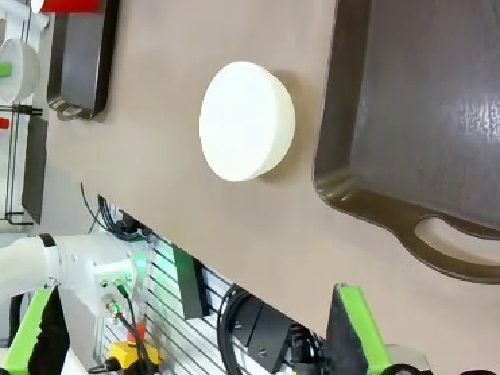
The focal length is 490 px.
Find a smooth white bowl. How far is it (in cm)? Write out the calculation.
Position in the image: (248, 107)
Edge pixels: (247, 62), (247, 180)
Size in the image = 180 - 62 = 118 px
Physical size ≈ 10.6 cm
Depth = focal length * physical size / size in the image = 490 * 10.6 / 118 = 44.0 cm
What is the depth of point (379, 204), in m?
0.358
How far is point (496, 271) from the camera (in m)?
0.261
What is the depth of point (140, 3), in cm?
72.3
